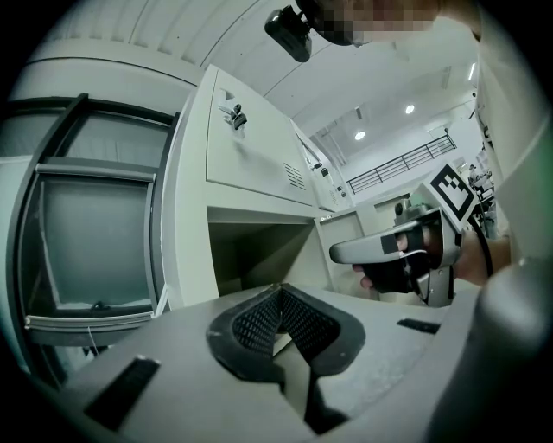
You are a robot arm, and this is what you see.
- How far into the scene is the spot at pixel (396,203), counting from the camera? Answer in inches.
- around 9.7 inches
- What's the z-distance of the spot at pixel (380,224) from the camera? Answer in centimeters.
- around 25.9 centimeters
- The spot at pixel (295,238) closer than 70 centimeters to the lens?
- yes
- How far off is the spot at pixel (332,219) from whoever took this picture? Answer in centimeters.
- around 30.1 centimeters
